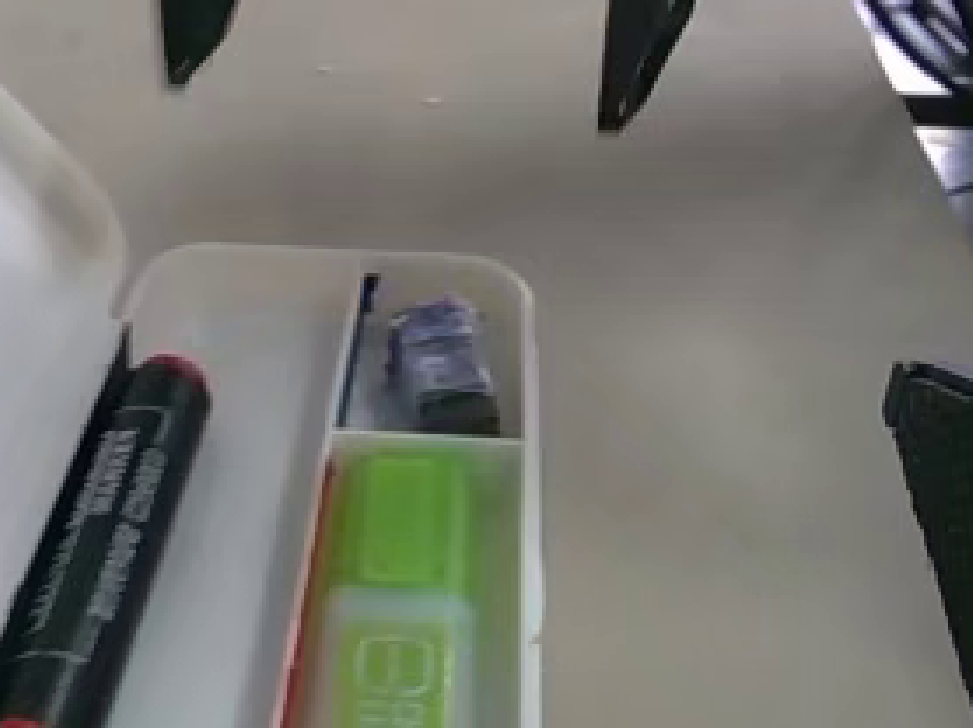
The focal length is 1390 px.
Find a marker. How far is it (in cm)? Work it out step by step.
Location: (78, 607)
Opposite edges: (15, 652), (118, 686)
Size in the image = √((118 − 15)² + (686 − 652)²) = 108 px
Physical size ≈ 1.8 cm
Depth = focal length × physical size / size in the image = 1390 × 1.8 / 108 = 23.2 cm
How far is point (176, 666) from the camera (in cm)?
24.0
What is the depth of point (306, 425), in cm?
29.0
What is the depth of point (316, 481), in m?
0.257
